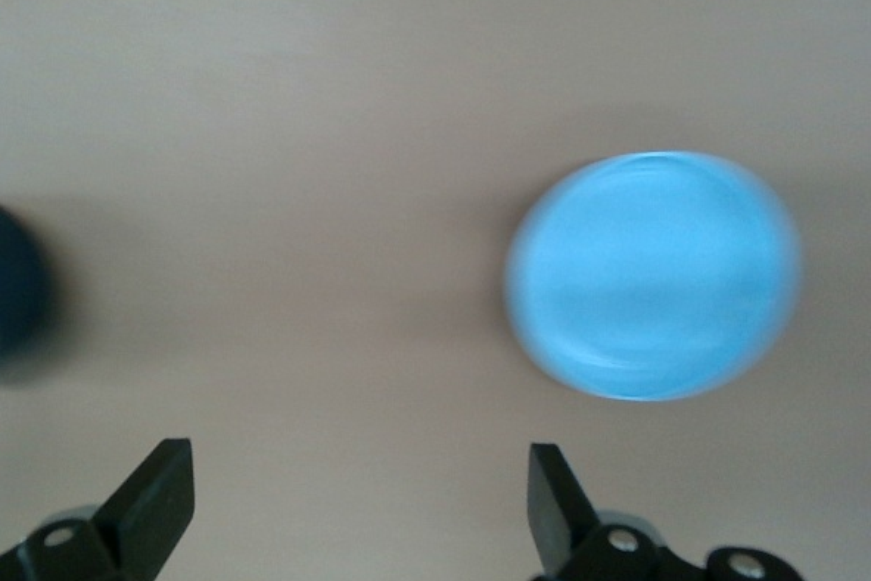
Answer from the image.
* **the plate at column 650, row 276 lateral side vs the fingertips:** Right.
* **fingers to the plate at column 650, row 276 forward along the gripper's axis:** 29.4 cm.
